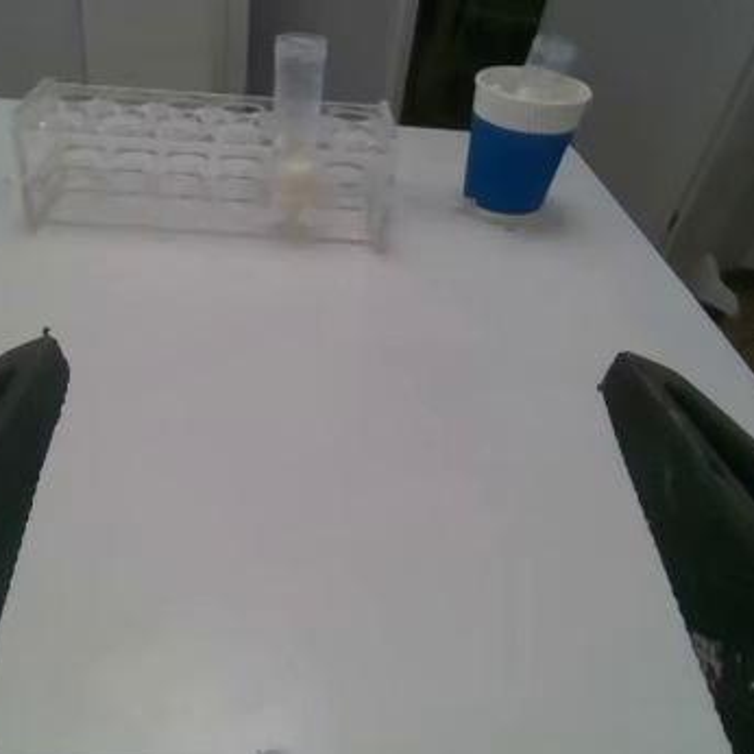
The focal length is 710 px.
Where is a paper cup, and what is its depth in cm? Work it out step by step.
Location: (526, 120)
Edge pixels: (471, 132), (563, 151)
Apparent size = √((563 − 471)² + (151 − 132)²) = 94 px
Actual size ≈ 6.3 cm
Distance = focal length × actual size / apparent size = 710 × 6.3 / 94 = 47.6 cm
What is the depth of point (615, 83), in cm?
142.7
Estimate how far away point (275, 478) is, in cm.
30.9
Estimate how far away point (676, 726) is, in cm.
23.3
